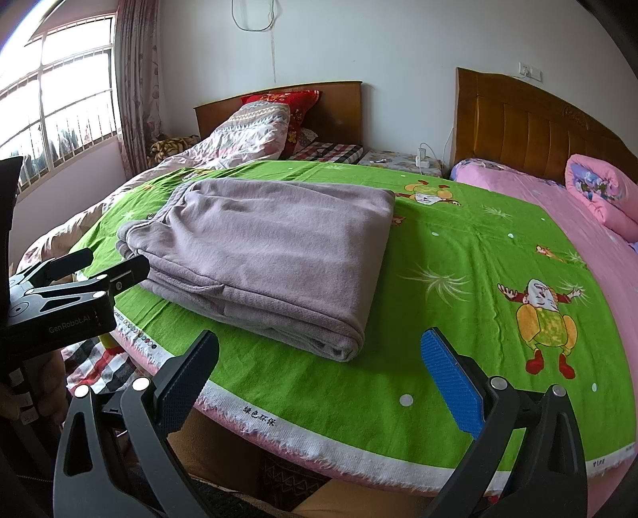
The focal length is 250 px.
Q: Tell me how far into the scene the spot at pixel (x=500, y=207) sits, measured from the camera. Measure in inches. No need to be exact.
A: 16 inches
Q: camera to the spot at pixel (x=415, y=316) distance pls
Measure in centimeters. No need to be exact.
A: 21 centimeters
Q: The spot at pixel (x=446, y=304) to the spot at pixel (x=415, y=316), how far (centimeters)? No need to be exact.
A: 4 centimeters
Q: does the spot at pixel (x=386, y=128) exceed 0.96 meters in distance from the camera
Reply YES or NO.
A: YES
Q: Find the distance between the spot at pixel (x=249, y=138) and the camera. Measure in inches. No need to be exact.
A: 48 inches
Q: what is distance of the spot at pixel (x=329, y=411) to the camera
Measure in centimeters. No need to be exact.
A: 15 centimeters
